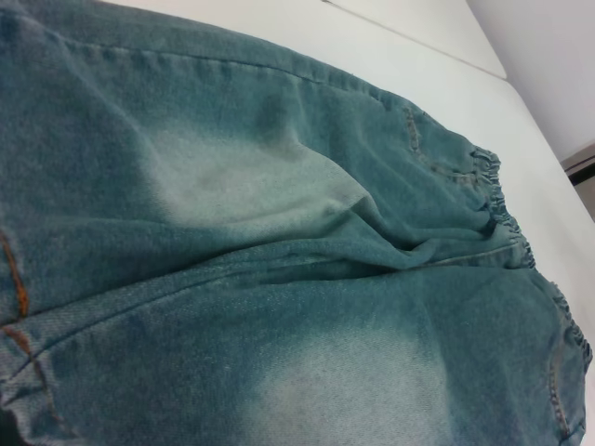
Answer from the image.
depth reading for the waist @ (502, 210): 0.516 m
3D dist the waist @ (502, 210) to pixel (214, 294): 0.355 m
estimated depth of pixel (30, 54): 0.261 m
